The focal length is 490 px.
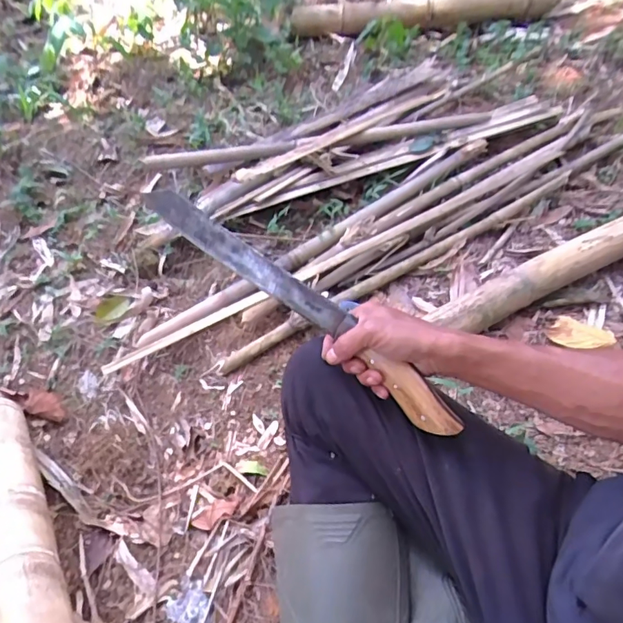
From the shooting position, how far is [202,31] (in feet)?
5.785

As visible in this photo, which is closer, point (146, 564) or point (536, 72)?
point (146, 564)

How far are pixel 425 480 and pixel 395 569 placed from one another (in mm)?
102

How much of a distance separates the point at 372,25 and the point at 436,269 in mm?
1010

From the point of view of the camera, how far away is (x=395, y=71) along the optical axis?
1296mm

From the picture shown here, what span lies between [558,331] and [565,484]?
13.71 inches

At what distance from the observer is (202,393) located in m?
0.809

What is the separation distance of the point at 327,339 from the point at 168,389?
40.7 centimetres

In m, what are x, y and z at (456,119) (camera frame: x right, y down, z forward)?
(0.335, -0.443, 1.136)

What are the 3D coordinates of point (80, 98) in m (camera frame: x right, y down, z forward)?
(-0.704, -0.649, 1.501)

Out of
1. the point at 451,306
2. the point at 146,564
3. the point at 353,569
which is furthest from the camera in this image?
the point at 451,306

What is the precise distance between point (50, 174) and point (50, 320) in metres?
0.496

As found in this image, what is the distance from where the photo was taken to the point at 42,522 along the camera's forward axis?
555 millimetres

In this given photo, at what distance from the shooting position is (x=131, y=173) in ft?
3.937

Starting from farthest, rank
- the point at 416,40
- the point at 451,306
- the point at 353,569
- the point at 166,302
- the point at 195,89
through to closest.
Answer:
the point at 416,40 > the point at 195,89 > the point at 166,302 > the point at 451,306 > the point at 353,569

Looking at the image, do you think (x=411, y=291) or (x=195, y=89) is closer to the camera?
(x=411, y=291)

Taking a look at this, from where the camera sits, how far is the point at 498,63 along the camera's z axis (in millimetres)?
1364

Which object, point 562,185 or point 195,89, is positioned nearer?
point 562,185

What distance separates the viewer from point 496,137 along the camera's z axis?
3.571 ft

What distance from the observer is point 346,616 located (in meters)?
0.472

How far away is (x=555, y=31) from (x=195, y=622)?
5.661ft

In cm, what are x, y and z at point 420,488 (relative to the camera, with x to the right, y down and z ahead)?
(10.6, 17.2, 47.7)

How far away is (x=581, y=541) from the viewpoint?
41.2 cm
